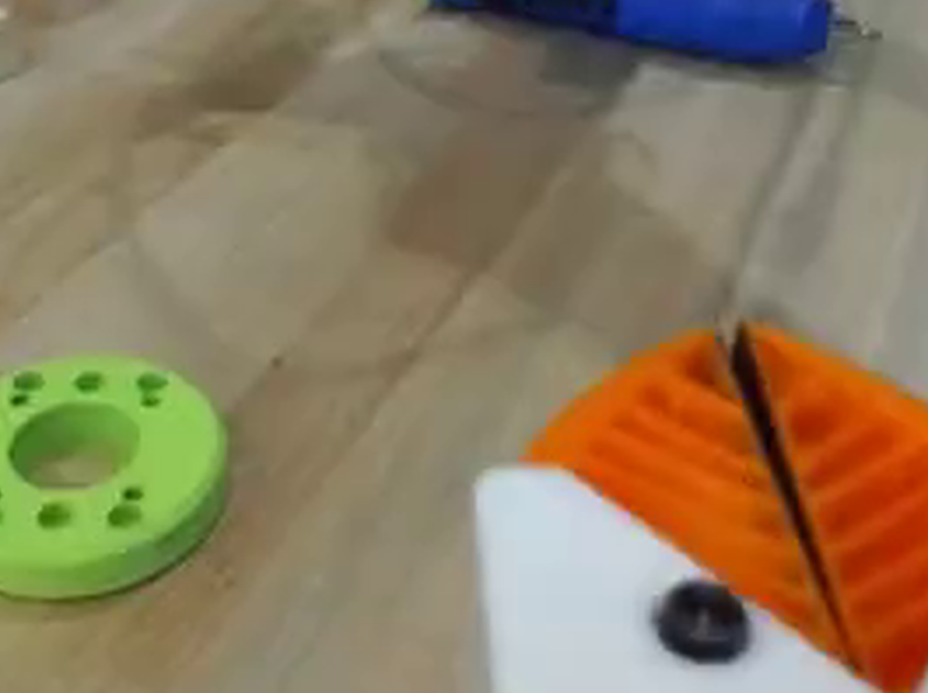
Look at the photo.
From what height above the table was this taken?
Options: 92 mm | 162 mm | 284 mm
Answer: 284 mm
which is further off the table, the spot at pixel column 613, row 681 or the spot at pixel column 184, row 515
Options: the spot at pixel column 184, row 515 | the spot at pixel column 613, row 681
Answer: the spot at pixel column 613, row 681
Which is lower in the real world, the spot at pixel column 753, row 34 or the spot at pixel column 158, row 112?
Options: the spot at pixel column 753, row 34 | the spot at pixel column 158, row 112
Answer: the spot at pixel column 158, row 112
